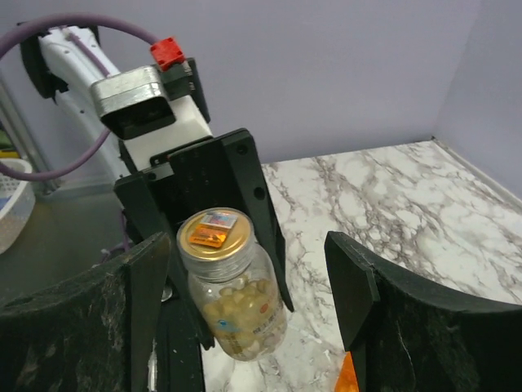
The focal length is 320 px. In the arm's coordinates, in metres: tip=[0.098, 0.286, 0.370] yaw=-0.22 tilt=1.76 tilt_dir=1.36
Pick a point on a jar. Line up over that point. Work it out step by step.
Jar: at (233, 286)
Going straight down, the gripper lands at: (247, 261)
Offset right in the image: about -0.008 m
Offset up in the image: about -0.004 m
Image right, in the arm's axes = (cos(yaw), sin(yaw)) = (cos(-0.22), sin(-0.22)) = (0.976, -0.218)
Image up, in the arm's axes = (-sin(yaw), cos(yaw)) = (0.218, 0.976)
Move = offset right * image right + offset up * image up = -0.008 * (0.976, -0.218) + (-0.004) * (0.218, 0.976) = (-0.009, -0.002) m
Goal = tip + move = (0.098, 0.286) + (-0.009, -0.002) = (0.089, 0.284) m
Length of the move = sqrt((-0.009)^2 + (-0.002)^2) = 0.009 m
Lined up already (within 0.02 m)? 0.009 < 0.02, so yes
